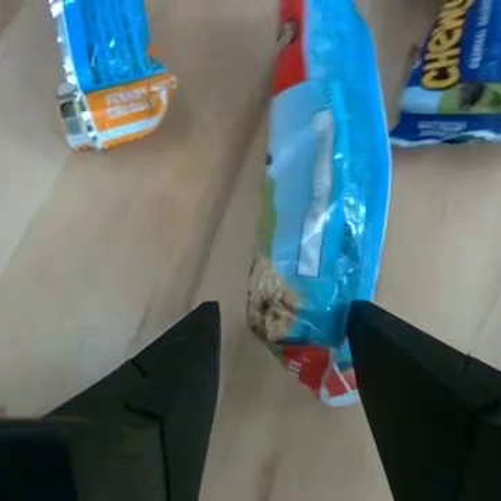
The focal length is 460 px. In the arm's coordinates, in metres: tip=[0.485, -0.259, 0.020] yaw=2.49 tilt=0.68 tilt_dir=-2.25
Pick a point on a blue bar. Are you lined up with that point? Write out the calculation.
Blue bar: pixel (322, 209)
Where the gripper would land if it went straight down: (295, 324)
Error right in the picture ≈ 0.007 m
Error up in the picture ≈ 0.029 m
Picture right, in the arm's axes = (cos(yaw), sin(yaw)) = (cos(2.49), sin(2.49)) = (-0.795, 0.606)
Picture up, in the arm's axes = (-sin(yaw), cos(yaw)) = (-0.606, -0.795)
Move = error right × picture right + error up × picture up = 0.007 × (-0.795, 0.606) + 0.029 × (-0.606, -0.795) = (-0.023, -0.019) m
Target = tip + move = (0.485, -0.259) + (-0.023, -0.019) = (0.462, -0.278) m
Distance to move = √((-0.023)² + (-0.019)²) = 0.030 m
Lined up (within 0.02 m)? 0.030 ≥ 0.02, so no
